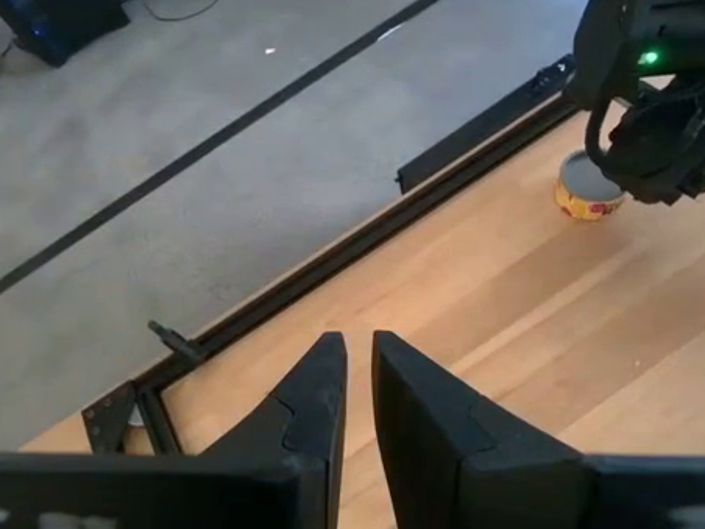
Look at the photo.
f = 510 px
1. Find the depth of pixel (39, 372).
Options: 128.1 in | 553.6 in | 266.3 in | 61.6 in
61.6 in
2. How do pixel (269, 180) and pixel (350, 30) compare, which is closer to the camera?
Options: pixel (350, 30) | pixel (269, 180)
pixel (269, 180)
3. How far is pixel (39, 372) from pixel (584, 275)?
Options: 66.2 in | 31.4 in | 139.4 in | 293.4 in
66.2 in
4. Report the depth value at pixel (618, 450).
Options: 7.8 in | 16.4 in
16.4 in
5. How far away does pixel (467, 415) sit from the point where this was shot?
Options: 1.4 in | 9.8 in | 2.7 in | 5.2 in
2.7 in
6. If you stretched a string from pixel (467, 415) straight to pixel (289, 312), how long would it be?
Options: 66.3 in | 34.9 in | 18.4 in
18.4 in
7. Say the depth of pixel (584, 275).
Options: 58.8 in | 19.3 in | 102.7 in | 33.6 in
19.3 in
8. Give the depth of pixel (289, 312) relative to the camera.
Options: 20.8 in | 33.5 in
20.8 in
